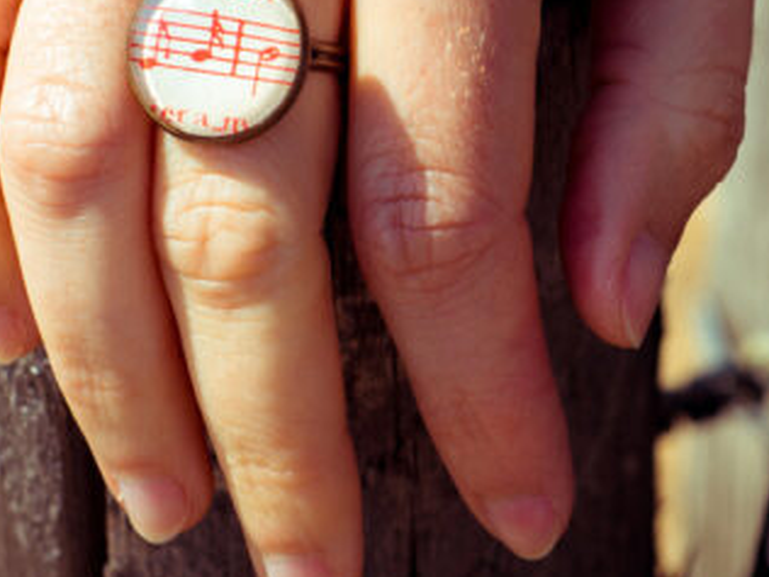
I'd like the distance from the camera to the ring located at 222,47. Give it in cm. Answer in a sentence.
The image puts the ring located at 222,47 at a depth of 21.5 centimetres.
